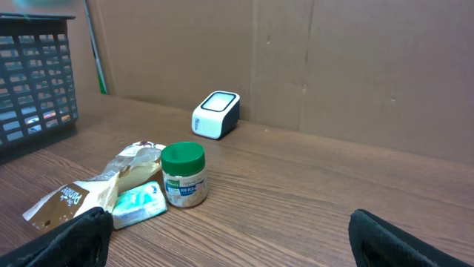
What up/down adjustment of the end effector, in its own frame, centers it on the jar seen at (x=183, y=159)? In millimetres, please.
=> 108 millimetres down.
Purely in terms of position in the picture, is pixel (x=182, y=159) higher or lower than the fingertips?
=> Higher.
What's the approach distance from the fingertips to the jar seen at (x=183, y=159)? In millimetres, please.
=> 225 millimetres.
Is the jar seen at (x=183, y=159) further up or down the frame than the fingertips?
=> Up.
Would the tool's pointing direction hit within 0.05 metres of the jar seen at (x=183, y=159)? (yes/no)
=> No.
